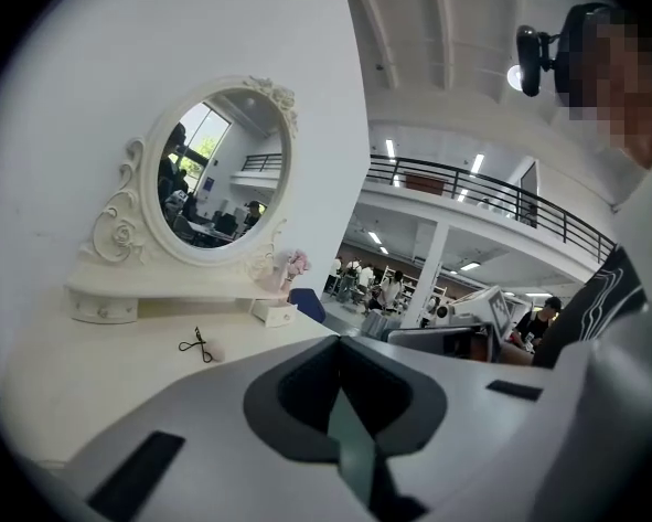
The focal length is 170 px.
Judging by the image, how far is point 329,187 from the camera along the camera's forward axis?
39.18 inches

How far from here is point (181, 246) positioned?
0.42 meters

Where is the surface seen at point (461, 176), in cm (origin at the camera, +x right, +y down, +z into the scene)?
(288.7, -181.5, 268.0)

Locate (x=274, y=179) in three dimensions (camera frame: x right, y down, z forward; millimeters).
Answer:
(-228, -353, 664)

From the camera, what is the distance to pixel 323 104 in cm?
65.7

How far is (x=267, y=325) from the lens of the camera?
0.58 meters

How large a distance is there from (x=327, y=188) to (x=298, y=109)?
1.579 feet

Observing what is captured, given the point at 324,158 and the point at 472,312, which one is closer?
the point at 472,312

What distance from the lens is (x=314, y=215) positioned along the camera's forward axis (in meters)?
0.97

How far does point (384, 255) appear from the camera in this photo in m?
4.95

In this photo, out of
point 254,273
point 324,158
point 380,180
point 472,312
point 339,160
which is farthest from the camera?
point 380,180

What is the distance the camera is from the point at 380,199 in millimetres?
3093

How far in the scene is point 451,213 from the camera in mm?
2479

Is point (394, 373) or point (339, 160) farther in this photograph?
point (339, 160)

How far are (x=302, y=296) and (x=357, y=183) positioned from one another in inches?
40.34

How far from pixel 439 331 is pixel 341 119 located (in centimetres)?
115.8

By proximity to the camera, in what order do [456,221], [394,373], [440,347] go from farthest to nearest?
[456,221]
[440,347]
[394,373]

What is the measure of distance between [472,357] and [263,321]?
637mm

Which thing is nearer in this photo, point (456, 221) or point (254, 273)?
point (254, 273)

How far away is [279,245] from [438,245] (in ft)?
9.15

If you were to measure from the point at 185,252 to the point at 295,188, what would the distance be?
53.5 centimetres

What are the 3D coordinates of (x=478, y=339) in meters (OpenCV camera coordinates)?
(0.177, 0.094, 0.142)

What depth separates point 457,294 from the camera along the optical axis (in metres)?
4.12
